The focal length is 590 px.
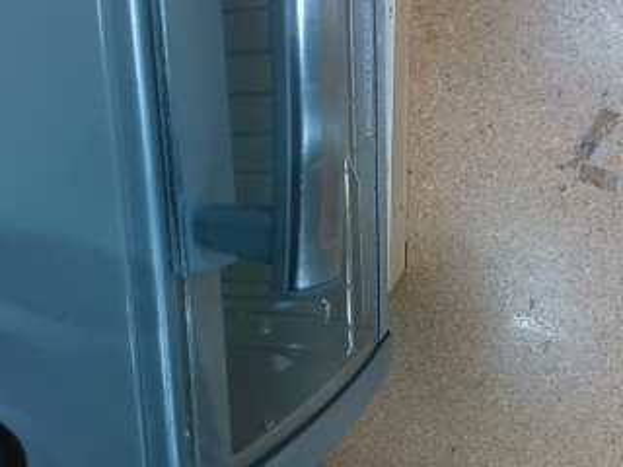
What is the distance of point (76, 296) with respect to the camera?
0.597 ft

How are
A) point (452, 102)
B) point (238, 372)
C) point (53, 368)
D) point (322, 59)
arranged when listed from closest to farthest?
point (322, 59), point (53, 368), point (238, 372), point (452, 102)

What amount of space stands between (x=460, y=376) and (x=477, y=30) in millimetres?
226

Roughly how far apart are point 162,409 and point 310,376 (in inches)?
3.74

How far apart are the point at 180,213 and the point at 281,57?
0.188 feet

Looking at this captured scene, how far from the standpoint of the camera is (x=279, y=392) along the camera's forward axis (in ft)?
0.83

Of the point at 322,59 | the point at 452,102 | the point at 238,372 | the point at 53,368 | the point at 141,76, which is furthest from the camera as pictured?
the point at 452,102

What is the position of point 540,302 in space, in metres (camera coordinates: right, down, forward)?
(0.140, 0.045, 0.383)

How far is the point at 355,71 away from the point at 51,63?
0.15 meters

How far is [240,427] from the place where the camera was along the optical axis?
0.731ft

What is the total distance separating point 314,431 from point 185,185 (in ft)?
0.40

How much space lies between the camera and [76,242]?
178 mm

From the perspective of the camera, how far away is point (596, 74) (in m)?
0.35

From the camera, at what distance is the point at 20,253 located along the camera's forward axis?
18.4 centimetres

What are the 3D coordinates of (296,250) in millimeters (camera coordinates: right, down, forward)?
(-6, 4, 149)

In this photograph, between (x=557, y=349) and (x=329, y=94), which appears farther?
(x=557, y=349)

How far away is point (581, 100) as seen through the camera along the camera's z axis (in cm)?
35.6

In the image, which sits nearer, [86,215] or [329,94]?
[329,94]

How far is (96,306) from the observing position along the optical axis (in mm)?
181

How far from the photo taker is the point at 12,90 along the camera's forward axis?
0.17 meters

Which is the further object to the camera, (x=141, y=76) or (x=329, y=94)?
(x=141, y=76)

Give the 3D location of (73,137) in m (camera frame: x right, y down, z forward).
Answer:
(-0.071, -0.027, 0.172)

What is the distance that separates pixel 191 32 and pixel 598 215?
11.29 inches
